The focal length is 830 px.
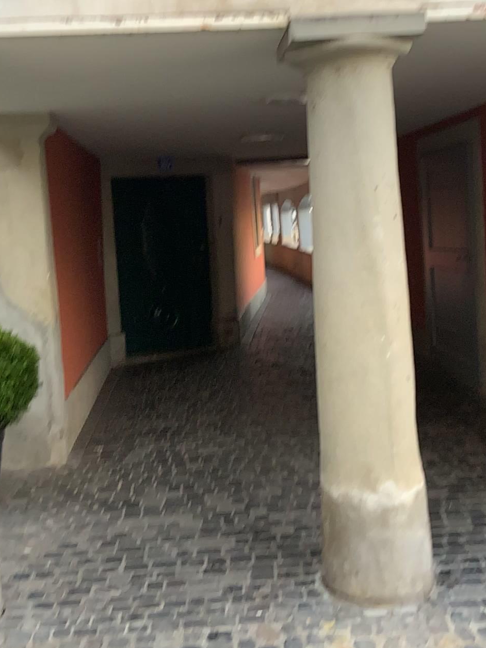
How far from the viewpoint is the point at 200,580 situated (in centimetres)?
351

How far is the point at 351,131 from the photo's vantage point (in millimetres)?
3069

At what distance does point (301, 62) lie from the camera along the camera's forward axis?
3.16 meters

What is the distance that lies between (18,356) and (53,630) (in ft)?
5.84

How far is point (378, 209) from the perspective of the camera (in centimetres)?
312

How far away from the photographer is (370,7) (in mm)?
2957

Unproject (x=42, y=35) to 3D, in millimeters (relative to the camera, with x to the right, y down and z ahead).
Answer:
(-723, -1037, 2921)

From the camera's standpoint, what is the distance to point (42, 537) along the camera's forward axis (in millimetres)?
4022

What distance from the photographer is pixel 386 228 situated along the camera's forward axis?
125 inches

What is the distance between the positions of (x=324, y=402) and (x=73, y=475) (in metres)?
2.13

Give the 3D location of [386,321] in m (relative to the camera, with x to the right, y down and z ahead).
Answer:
(0.55, -0.01, 3.18)

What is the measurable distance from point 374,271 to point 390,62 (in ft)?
2.70

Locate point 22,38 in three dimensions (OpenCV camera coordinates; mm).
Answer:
(-811, -1048, 2993)

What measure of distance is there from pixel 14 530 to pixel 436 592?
205 cm

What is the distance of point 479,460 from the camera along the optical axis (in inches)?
186

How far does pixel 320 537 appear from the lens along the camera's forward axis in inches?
143

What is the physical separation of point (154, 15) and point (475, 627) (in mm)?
2490
